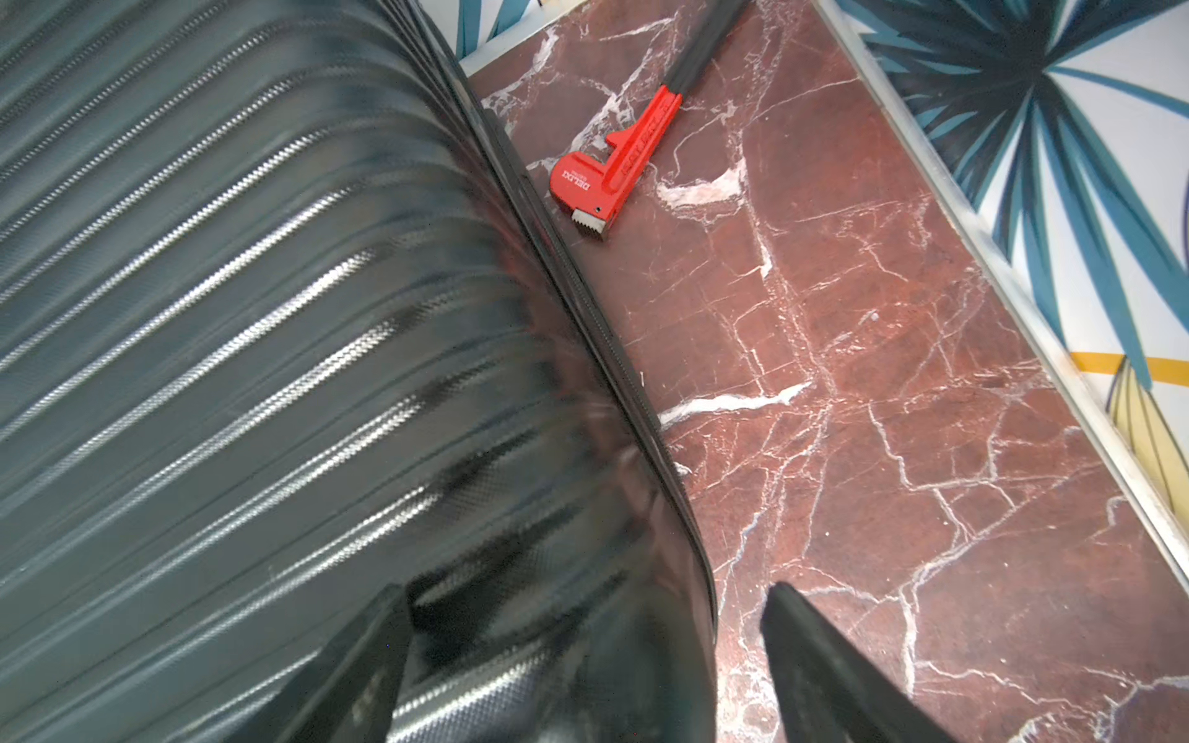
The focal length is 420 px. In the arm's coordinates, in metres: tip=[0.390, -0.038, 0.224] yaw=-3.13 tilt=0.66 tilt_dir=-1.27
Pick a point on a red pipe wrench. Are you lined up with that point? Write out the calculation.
Red pipe wrench: pixel (612, 168)
Spot straight below the gripper: (650, 495)
Offset right in the image ≈ -0.023 m
Offset up in the image ≈ 0.223 m
Image right, in the arm's axes = (cos(yaw), sin(yaw)) = (cos(-3.13), sin(-3.13)) = (-1.000, -0.012)
Image up, in the arm's axes = (-sin(yaw), cos(yaw)) = (0.012, -1.000)
Move = offset right × image right + offset up × image up = -0.023 × (-1.000, -0.012) + 0.223 × (0.012, -1.000) = (0.026, -0.223) m
New position = tip + move = (0.390, -0.038) + (0.026, -0.223) = (0.416, -0.261) m
Length of the move = √(0.026² + (-0.223)²) = 0.225 m
Lined up (within 0.02 m)? 0.225 ≥ 0.02, so no
